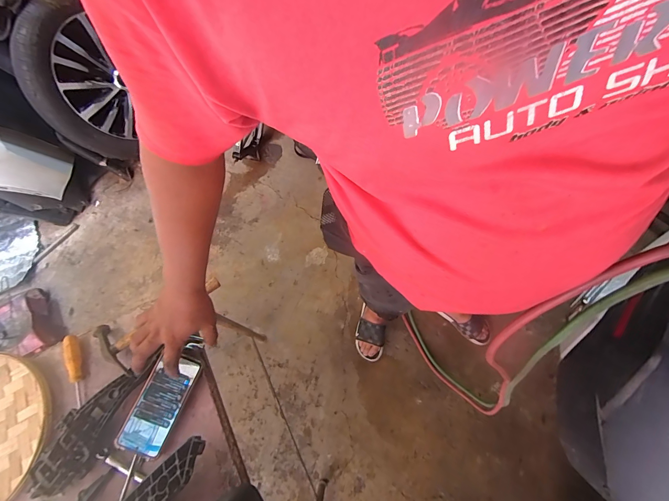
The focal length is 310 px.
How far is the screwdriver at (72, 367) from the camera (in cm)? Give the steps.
Edge pixels: (67, 335), (79, 407)
True size across the view ≈ 13.4 cm
Size in pixels = sqrt((79 - 67)^2 + (407 - 335)^2) = 73 px
Depth = focal length * true size / size in pixels = 310 * 13.4 / 73 = 56.9 cm
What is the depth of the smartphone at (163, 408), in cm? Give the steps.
Edge pixels: (183, 357), (134, 453)
True size across the view ≈ 18.5 cm
Size in pixels = sqrt((183 - 134)^2 + (453 - 357)^2) = 108 px
Depth = focal length * true size / size in pixels = 310 * 18.5 / 108 = 53.1 cm
